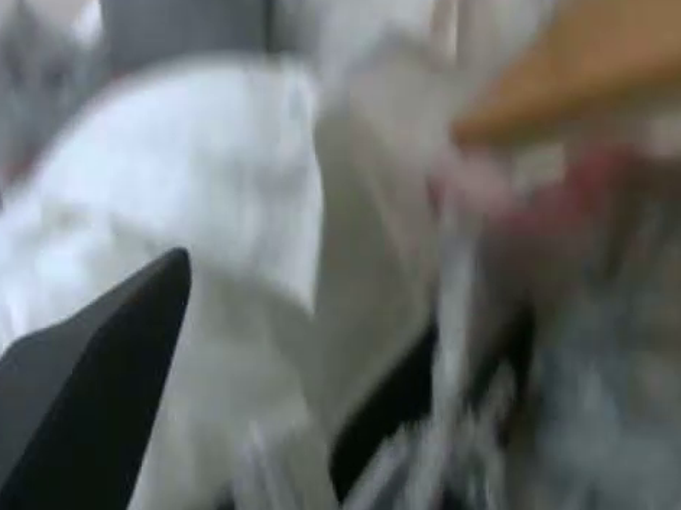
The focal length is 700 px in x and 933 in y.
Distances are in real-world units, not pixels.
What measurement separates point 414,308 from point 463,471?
1.140ft

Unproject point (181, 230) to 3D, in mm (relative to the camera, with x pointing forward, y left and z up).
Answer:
(545, 117, 15)

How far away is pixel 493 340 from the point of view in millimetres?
336

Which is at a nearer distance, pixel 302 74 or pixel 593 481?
pixel 593 481

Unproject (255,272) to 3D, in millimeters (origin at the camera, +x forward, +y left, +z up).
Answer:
(535, 61, -8)

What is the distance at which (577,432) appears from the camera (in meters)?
0.30

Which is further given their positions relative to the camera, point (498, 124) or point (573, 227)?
point (498, 124)

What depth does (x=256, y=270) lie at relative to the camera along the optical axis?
0.54 metres

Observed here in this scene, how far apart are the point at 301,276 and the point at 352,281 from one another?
0.347 ft

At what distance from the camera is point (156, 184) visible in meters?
0.56

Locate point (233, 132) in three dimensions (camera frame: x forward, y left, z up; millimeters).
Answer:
(536, 79, 70)

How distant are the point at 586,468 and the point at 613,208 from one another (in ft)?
0.28

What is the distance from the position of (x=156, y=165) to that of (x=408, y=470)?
1.061 ft

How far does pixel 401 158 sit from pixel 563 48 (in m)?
0.18

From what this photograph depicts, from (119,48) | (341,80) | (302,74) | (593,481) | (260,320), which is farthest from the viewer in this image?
(119,48)

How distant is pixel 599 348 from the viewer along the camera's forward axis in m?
0.31

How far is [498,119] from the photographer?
62.1 centimetres

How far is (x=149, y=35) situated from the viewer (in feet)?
2.83

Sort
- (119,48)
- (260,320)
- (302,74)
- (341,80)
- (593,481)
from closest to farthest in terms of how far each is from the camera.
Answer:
(593,481), (302,74), (260,320), (341,80), (119,48)

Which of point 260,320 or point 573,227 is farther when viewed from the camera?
point 260,320

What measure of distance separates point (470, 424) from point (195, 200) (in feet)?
0.96

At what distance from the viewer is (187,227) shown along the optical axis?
54.4cm

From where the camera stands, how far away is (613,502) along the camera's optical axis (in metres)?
0.28
